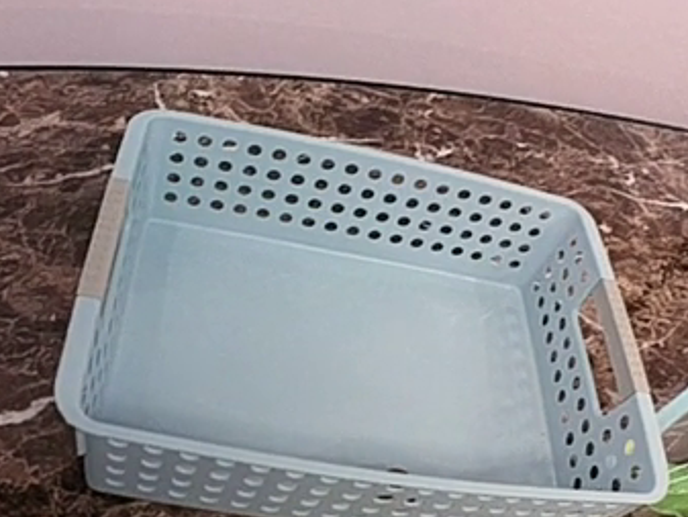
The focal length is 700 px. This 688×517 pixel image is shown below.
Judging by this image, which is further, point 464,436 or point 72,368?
point 464,436

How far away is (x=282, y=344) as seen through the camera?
15.88 inches

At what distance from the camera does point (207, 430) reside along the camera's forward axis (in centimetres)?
35.0

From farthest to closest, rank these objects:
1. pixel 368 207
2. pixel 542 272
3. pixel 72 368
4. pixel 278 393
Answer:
pixel 542 272, pixel 368 207, pixel 278 393, pixel 72 368

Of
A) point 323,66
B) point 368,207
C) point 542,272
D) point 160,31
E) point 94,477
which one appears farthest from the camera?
point 323,66

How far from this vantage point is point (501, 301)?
483 millimetres

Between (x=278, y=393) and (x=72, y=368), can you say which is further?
(x=278, y=393)

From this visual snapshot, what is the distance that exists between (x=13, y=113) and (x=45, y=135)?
0.126 ft

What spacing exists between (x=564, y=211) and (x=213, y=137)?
22.8 cm

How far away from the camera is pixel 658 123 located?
82.7cm

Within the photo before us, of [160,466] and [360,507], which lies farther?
[360,507]

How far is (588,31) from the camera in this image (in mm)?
686

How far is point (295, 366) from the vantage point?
1.295 ft

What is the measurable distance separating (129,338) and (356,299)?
14.6 centimetres

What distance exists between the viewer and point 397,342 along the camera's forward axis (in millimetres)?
430

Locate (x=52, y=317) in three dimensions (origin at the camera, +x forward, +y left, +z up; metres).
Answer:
(0.370, 0.164, -0.033)

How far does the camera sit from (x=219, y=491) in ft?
0.97

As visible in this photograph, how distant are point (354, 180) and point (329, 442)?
0.16m

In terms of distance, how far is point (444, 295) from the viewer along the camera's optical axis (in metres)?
0.47

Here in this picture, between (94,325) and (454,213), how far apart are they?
251 millimetres

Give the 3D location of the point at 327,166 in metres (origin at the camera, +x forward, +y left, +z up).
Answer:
(0.420, 0.009, 0.055)

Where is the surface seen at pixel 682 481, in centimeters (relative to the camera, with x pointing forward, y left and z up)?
(36.4, -20.1, -12.4)

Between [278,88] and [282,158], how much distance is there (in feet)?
0.63
